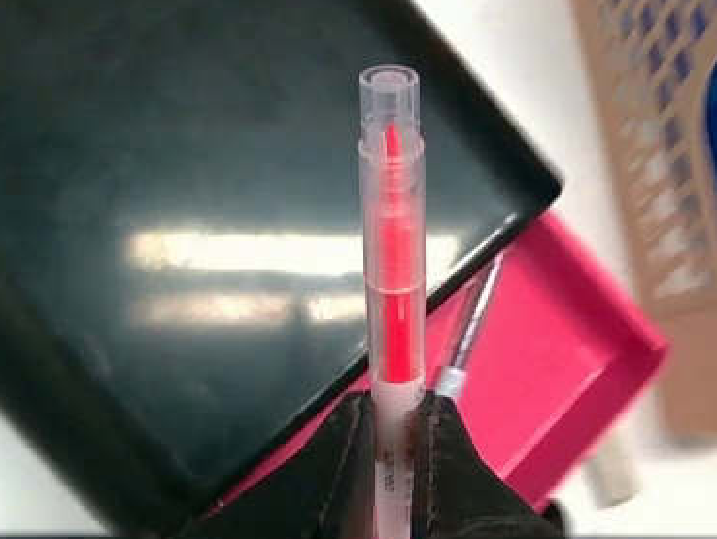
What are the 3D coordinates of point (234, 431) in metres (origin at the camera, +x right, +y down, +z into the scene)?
(-0.037, 0.048, 0.227)

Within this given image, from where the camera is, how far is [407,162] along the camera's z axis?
113 mm

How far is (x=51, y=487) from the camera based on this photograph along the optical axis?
0.390 m

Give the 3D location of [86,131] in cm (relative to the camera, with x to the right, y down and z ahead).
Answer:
(-7.9, -4.0, 23.4)

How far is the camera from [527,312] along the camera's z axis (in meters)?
0.294

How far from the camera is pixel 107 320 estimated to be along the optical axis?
0.227m

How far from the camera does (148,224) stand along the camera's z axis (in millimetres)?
232

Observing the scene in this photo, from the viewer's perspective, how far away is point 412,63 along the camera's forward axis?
0.823 feet

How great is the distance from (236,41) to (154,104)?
0.032 m

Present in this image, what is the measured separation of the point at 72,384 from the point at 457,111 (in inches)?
5.69

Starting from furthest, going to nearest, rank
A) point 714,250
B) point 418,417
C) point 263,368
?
point 714,250 → point 263,368 → point 418,417

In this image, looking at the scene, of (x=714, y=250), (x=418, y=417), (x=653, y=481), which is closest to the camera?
(x=418, y=417)

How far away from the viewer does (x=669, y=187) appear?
1.325 ft

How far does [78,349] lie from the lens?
0.225 meters

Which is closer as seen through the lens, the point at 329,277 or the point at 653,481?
the point at 329,277

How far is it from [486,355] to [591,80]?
9.22 inches

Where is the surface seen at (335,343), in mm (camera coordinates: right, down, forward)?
(-7, 23, 234)

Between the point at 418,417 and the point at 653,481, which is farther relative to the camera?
the point at 653,481

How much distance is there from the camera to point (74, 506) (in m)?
0.390

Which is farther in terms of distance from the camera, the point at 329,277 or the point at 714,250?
the point at 714,250

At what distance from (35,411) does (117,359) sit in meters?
0.028

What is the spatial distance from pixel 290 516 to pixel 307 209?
0.160m

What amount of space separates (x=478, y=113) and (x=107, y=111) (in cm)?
11.5
